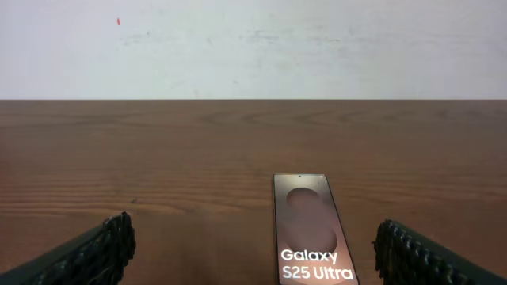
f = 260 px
**Question:** How close are the fingertips to the phone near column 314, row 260, distance-wise? [inches] Leave out the unit.
**Answer:** 7.5

